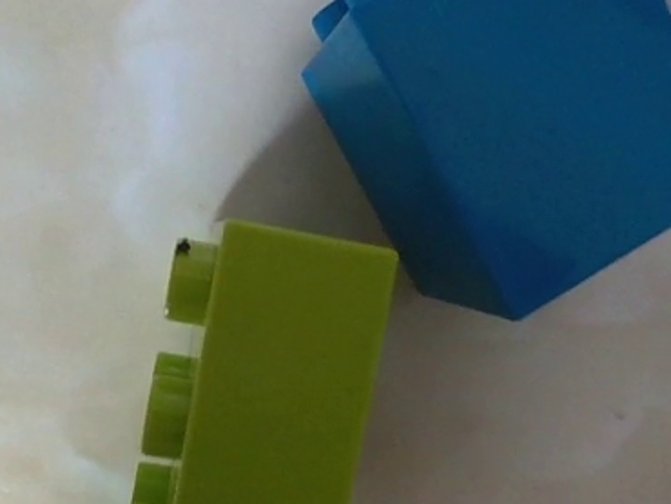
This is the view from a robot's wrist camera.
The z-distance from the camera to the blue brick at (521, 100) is 8.0 centimetres.
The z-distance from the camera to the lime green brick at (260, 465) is 7.4 centimetres.
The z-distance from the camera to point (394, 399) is 11.1 centimetres.
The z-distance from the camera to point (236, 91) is 10.5 centimetres.
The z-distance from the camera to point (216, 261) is 7.4 centimetres.
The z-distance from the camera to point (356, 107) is 9.1 centimetres.
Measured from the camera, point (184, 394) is 7.7 centimetres away.
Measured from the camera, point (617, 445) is 12.0 centimetres away.
